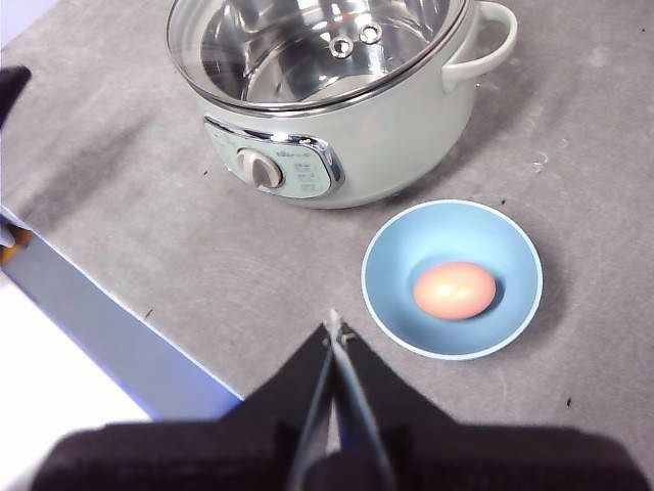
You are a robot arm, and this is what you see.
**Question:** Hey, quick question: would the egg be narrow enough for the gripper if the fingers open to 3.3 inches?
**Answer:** yes

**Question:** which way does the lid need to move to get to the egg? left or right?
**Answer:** right

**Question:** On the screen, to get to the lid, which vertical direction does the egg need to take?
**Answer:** up

